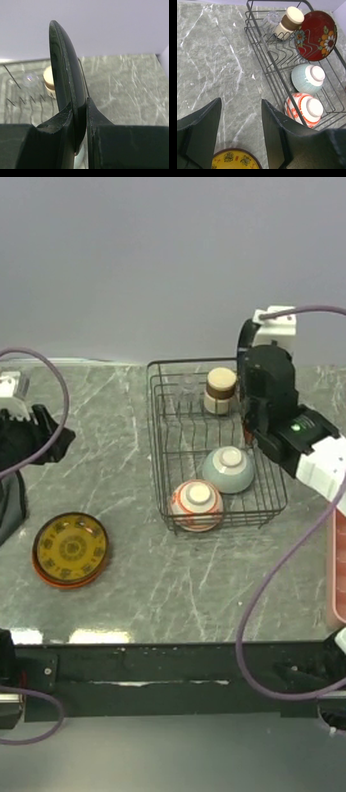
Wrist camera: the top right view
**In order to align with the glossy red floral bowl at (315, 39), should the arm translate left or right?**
right

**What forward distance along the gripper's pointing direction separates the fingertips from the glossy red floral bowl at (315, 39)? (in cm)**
32.2 centimeters

